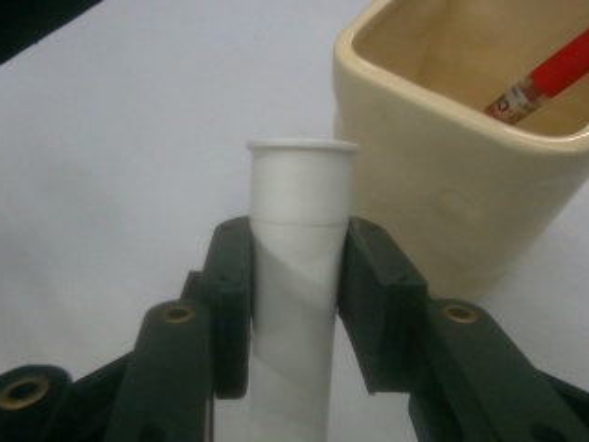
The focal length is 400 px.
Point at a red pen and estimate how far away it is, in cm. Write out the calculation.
Pixel: (571, 58)
Opposite edges: (562, 48), (582, 77)
Apparent size = √((582 - 562)² + (77 - 48)²) = 35 px
Physical size ≈ 1.1 cm
Depth = focal length × physical size / apparent size = 400 × 1.1 / 35 = 12.6 cm
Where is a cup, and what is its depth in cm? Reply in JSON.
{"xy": [461, 194], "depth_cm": 12.3}
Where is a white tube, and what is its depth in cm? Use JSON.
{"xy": [297, 249], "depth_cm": 7.8}
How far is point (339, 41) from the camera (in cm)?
13.1
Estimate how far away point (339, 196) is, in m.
0.080
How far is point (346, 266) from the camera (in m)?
0.083
